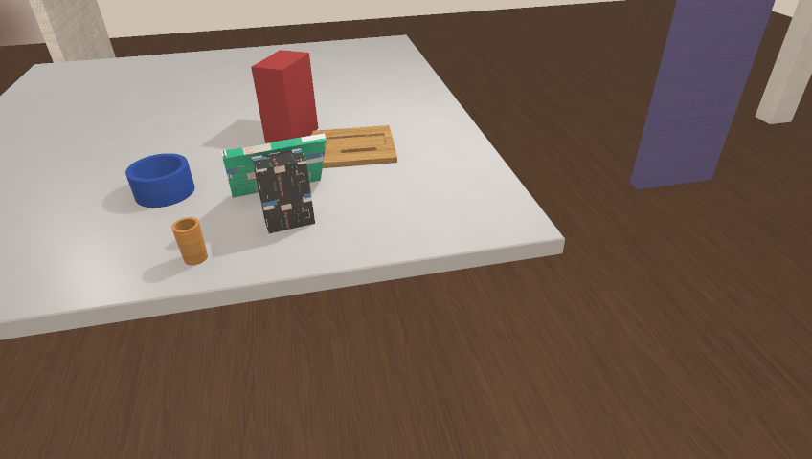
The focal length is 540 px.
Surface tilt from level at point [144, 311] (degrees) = 90
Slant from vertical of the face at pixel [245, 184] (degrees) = 38
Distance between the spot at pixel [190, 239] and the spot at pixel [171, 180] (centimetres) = 18.1
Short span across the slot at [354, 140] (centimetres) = 4.9
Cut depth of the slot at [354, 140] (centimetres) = 0.4
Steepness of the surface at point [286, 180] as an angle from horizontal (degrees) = 90
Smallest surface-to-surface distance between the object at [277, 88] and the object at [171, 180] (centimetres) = 16.5
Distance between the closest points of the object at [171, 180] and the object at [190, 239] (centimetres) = 14.4
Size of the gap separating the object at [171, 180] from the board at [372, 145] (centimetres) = 19.8
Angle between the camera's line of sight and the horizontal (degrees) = 35
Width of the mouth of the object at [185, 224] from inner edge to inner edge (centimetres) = 2.6
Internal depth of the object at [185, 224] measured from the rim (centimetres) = 5.3
